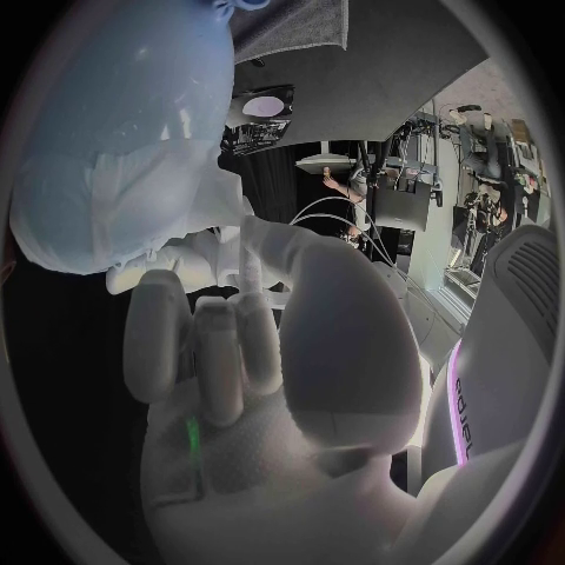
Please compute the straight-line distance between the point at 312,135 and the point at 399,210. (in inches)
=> 40.3 inches
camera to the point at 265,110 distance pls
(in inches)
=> 10.0 inches
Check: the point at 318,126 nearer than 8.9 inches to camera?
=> No
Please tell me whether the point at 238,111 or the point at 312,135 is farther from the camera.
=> The point at 312,135
